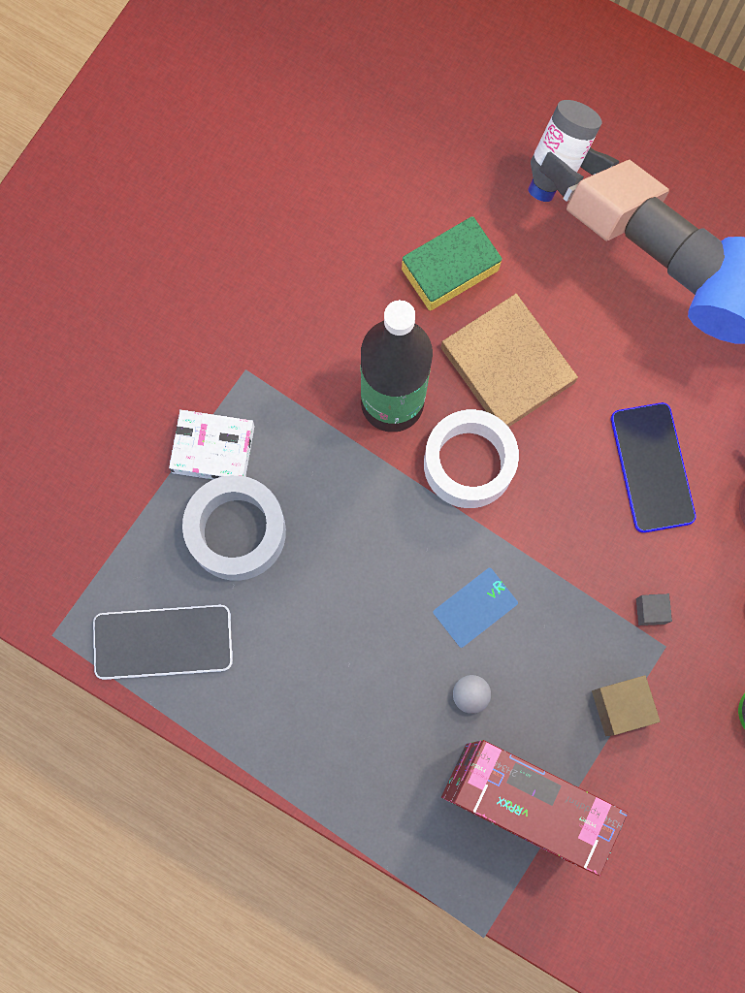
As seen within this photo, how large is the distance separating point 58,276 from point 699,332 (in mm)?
782

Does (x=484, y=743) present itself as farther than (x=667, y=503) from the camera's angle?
No

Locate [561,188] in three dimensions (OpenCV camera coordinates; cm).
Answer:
(20.3, -33.1, 137.8)

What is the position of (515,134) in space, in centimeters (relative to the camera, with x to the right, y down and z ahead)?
(17.9, -45.4, 160.7)

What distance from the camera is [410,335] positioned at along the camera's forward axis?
4.168 feet

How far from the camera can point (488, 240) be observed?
5.051 feet

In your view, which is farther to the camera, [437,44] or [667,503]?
[437,44]

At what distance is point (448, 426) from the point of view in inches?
58.23

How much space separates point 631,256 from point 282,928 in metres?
1.244

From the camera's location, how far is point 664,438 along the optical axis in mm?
1520

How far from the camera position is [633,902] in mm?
1419

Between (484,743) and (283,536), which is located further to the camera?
(283,536)

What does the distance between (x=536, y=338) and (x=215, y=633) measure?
51.2cm

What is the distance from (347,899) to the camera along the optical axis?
2140 mm

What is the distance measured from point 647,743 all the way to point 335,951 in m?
0.900

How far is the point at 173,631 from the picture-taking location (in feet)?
4.814

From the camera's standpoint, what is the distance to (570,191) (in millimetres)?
1356
